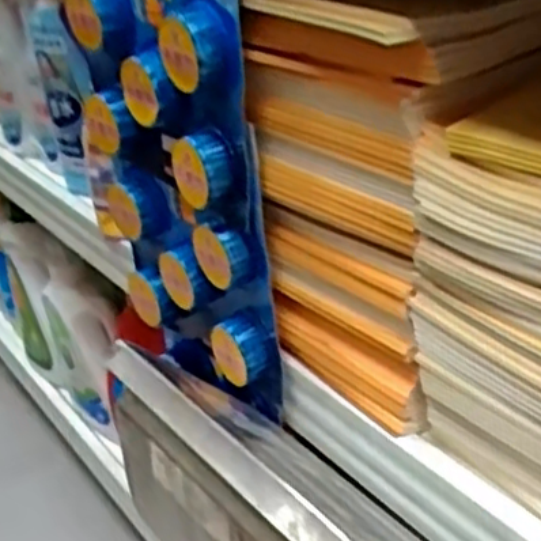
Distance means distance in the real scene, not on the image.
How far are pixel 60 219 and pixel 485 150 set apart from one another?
0.706 m

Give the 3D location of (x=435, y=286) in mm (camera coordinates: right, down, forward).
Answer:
(93, 9, 483)

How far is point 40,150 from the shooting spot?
110.7cm

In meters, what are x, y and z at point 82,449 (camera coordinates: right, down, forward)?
(-0.305, 0.290, 1.425)

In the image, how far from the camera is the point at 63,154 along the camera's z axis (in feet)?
3.329

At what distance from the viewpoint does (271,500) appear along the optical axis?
40.8cm

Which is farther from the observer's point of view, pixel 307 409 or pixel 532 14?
pixel 307 409

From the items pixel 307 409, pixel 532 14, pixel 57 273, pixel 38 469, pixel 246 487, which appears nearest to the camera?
pixel 246 487

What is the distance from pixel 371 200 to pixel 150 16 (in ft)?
0.678

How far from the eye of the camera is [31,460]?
1.563 metres

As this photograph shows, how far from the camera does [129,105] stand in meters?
0.626

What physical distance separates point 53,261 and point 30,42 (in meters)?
0.408

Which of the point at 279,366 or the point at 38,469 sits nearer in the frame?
the point at 279,366

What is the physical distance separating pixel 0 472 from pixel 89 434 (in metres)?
0.301

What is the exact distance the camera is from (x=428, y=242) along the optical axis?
46.8 centimetres

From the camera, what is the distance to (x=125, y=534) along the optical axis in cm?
133.0

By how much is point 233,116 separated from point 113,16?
130 mm

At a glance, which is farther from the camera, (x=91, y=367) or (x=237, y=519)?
(x=91, y=367)

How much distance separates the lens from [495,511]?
1.616 feet

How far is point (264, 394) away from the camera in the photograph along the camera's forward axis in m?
0.683

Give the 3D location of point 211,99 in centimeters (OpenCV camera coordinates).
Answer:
(-3.8, -10.9, 54.9)

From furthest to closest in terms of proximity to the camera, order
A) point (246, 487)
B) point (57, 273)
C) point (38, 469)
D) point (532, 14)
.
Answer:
point (38, 469) → point (57, 273) → point (532, 14) → point (246, 487)

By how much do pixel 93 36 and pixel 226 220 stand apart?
17.8 centimetres
